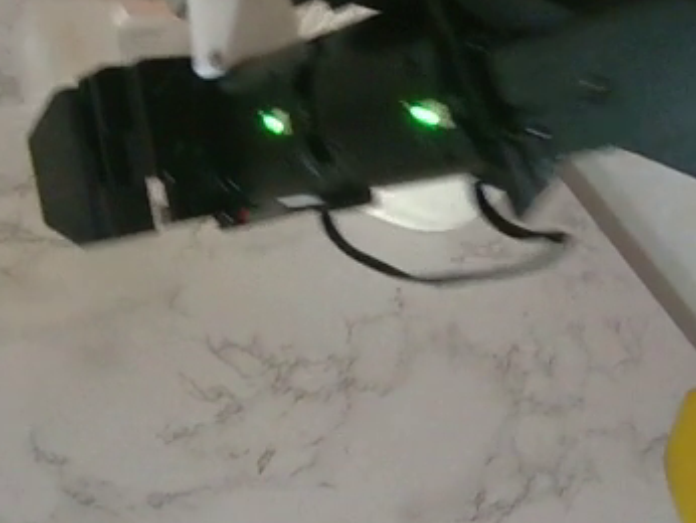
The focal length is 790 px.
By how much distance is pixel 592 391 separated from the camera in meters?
0.552

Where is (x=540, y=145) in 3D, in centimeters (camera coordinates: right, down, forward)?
(4.8, -2.9, 20.2)

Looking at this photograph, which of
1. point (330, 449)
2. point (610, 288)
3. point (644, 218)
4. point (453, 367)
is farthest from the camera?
point (644, 218)

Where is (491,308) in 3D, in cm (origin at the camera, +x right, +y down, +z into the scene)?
(9.3, 3.0, 53.7)

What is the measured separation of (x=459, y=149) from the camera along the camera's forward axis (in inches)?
8.65

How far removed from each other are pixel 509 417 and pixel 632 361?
157mm

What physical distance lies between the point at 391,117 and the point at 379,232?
28.9 cm

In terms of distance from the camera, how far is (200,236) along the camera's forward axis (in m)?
0.421

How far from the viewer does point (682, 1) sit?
0.165 meters

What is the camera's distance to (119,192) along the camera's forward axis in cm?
27.5

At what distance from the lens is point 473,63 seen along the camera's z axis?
206 millimetres

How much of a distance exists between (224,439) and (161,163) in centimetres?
15.2

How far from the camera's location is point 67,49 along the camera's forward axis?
41.7 centimetres

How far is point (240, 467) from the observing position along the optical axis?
14.31 inches

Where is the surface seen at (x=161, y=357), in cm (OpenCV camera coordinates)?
(-8.7, 4.4, 36.8)

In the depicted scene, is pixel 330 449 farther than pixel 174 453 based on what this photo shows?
Yes

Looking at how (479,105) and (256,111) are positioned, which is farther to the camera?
(256,111)

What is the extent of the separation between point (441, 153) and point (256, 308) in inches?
8.48

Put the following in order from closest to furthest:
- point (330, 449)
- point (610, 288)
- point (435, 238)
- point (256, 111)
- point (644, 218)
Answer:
point (256, 111) → point (330, 449) → point (435, 238) → point (610, 288) → point (644, 218)

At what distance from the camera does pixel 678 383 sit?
62.2cm

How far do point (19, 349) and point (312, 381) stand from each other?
0.151m

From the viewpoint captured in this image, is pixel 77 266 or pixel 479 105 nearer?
pixel 479 105

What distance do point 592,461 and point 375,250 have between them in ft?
0.604
